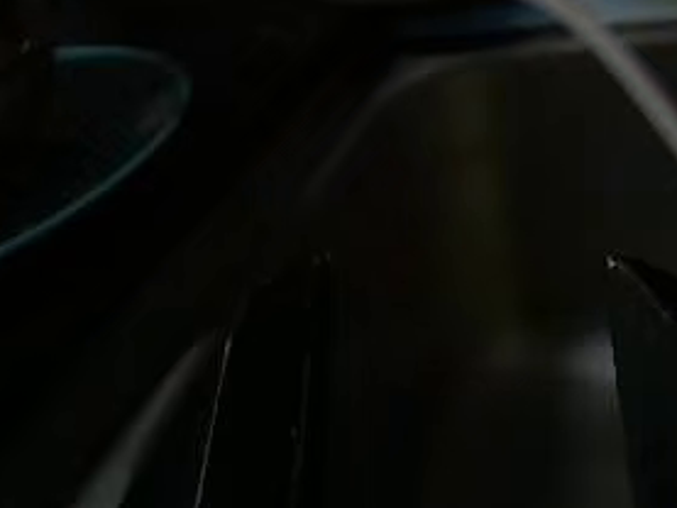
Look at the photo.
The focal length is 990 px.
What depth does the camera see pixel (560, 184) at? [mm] ~486 mm
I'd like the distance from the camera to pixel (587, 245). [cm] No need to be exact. ~50 cm
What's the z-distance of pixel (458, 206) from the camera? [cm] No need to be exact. ~48 cm
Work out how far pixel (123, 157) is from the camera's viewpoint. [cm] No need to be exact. ~32 cm
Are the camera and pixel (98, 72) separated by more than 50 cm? no
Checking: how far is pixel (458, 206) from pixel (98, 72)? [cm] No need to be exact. ~18 cm
